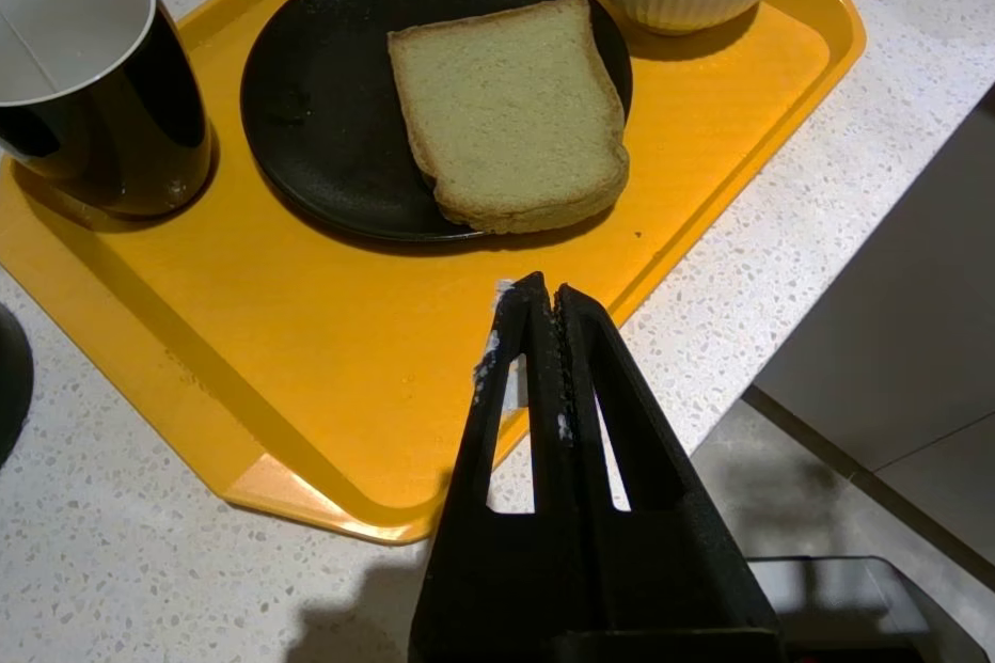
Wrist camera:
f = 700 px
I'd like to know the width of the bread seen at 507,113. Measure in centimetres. The physical width of the bread seen at 507,113 comes out to 10.5 cm.
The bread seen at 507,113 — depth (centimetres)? From where the picture was taken, the bread seen at 507,113 is about 34.7 cm away.
